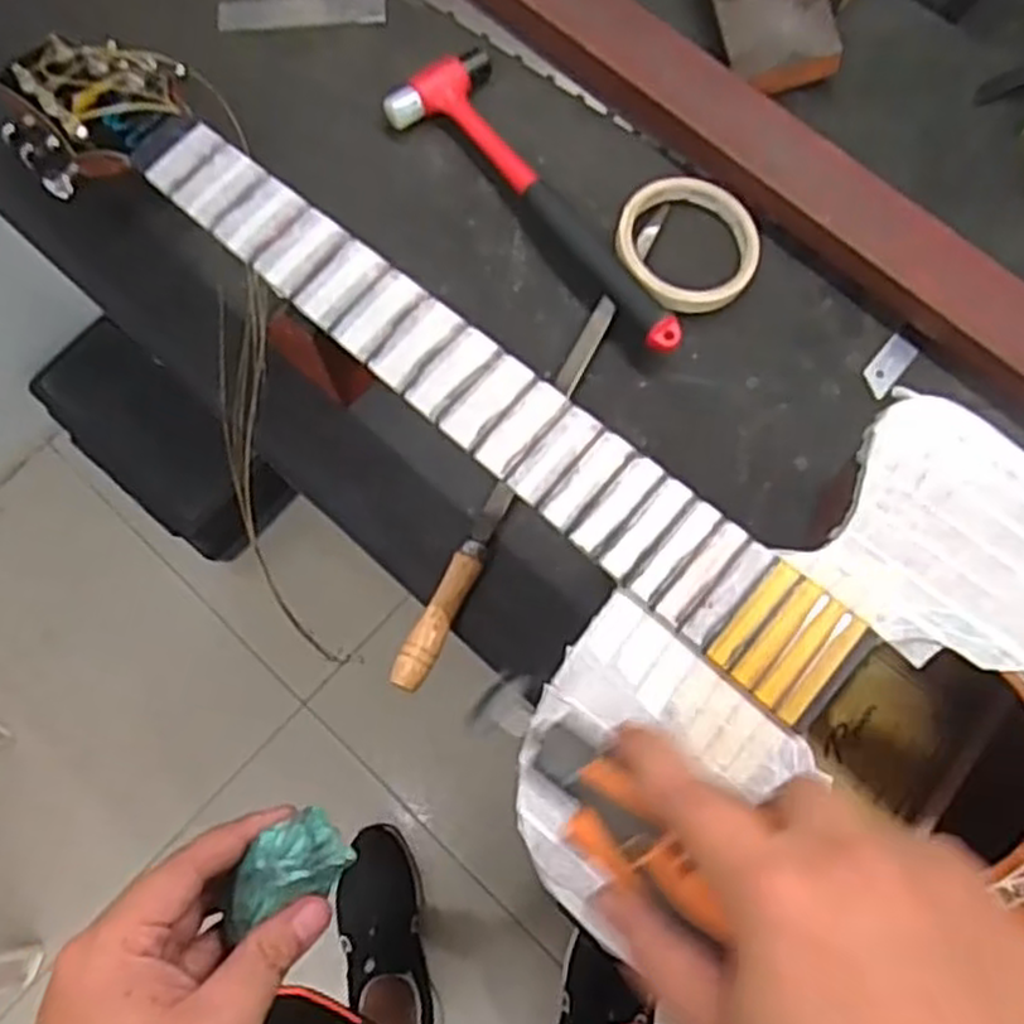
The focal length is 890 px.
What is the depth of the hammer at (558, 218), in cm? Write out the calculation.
Opposite edges: (442, 58), (654, 352)
Actual span across the view ≈ 23.5 cm
Apparent span = √((654 - 442)² + (352 - 58)²) = 362 px
Distance from the camera = focal length · actual span / apparent span = 890 · 23.5 / 362 = 57.8 cm
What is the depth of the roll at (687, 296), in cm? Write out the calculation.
Opposite edges: (614, 245), (760, 245)
Actual span across the view ≈ 9.3 cm
Apparent span = 760 - 614 = 146 px
Distance from the camera = focal length · actual span / apparent span = 890 · 9.3 / 146 = 56.7 cm
